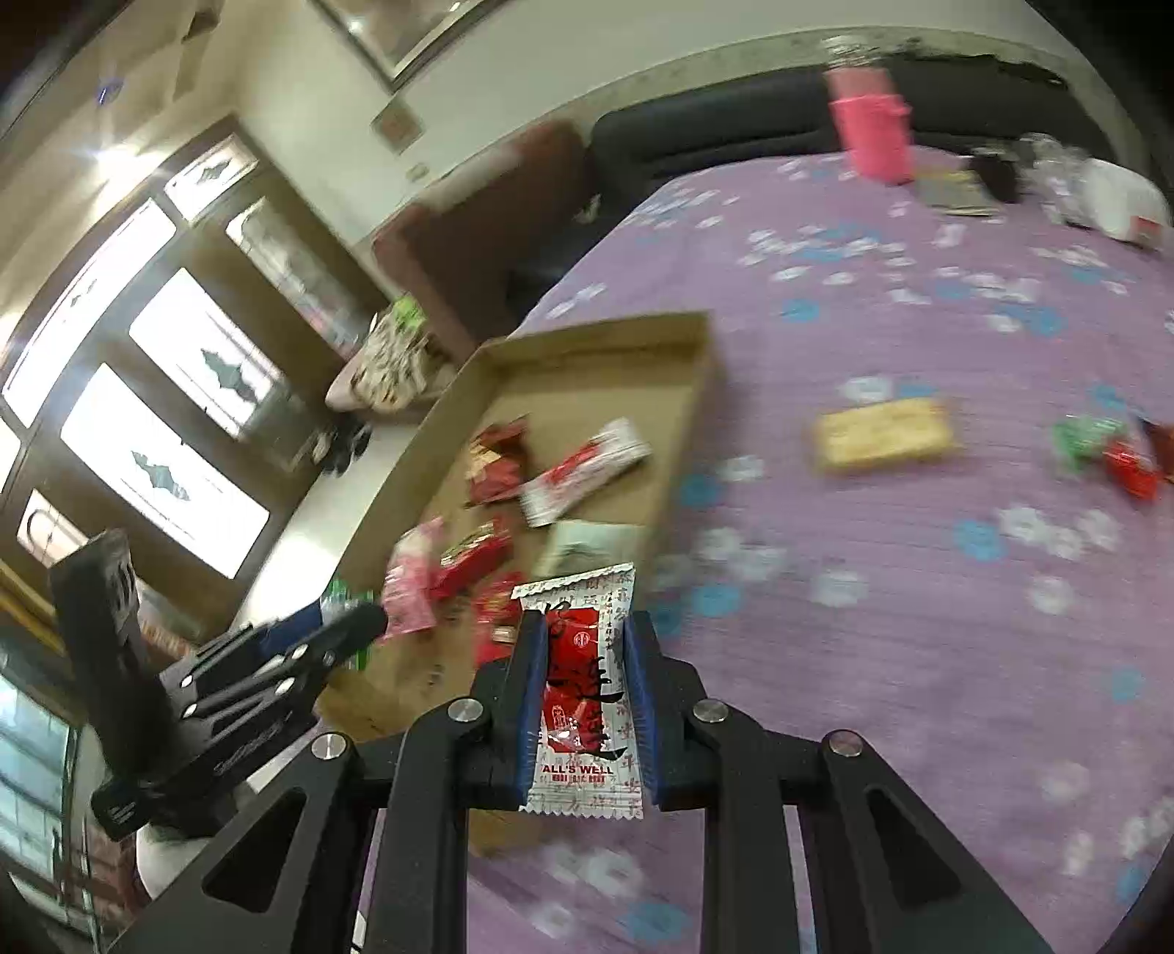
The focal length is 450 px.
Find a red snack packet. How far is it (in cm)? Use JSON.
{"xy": [486, 548], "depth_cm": 24.8}
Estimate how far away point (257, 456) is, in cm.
242.5
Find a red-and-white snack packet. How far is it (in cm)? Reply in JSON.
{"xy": [617, 445], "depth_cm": 25.2}
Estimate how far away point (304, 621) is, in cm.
19.8
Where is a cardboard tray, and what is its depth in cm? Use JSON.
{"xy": [637, 369], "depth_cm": 30.6}
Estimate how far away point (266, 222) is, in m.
2.046
